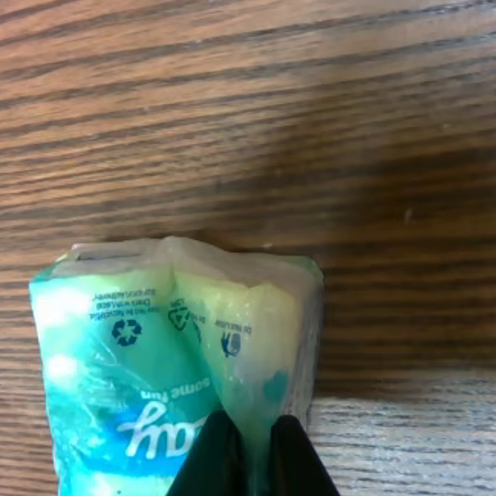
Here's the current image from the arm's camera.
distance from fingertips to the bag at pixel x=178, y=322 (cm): 2.9
